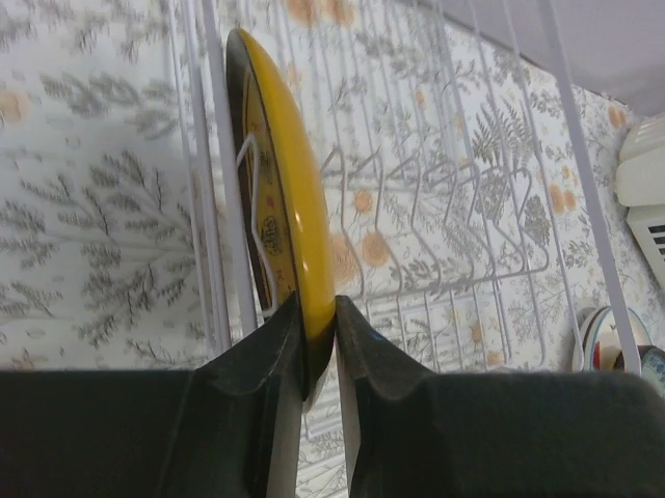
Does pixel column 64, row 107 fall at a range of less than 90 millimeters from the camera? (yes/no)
No
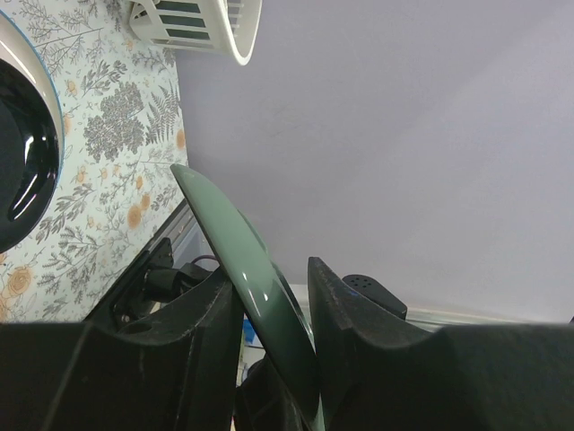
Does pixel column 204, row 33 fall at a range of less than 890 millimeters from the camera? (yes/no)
Yes
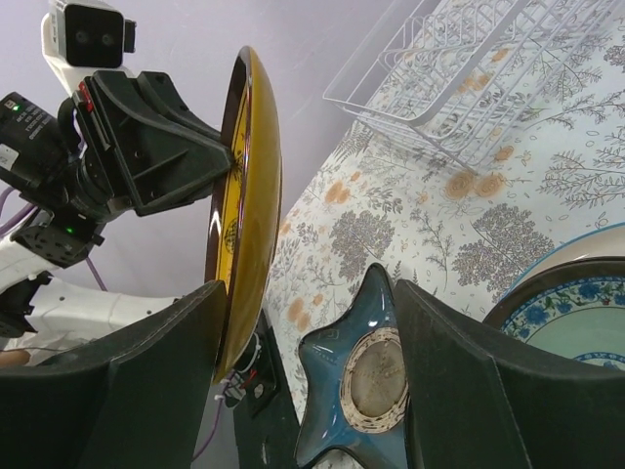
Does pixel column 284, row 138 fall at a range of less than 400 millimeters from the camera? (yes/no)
No
